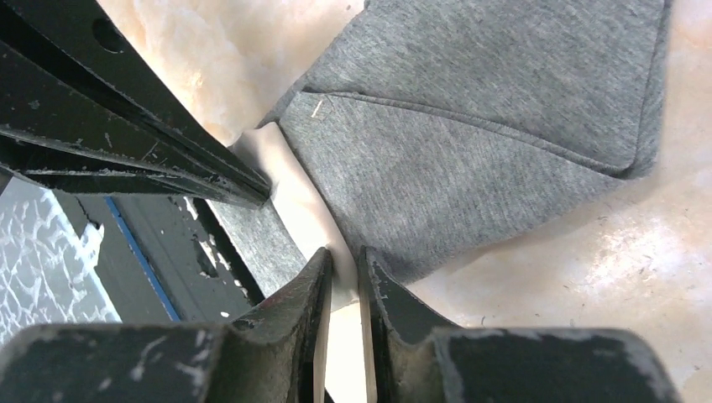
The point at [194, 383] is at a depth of 3.0 cm.
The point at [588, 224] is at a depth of 11.8 cm.
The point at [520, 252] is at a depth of 13.0 cm.
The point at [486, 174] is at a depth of 11.8 cm.
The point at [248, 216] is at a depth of 17.4 cm.
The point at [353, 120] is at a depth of 13.6 cm.
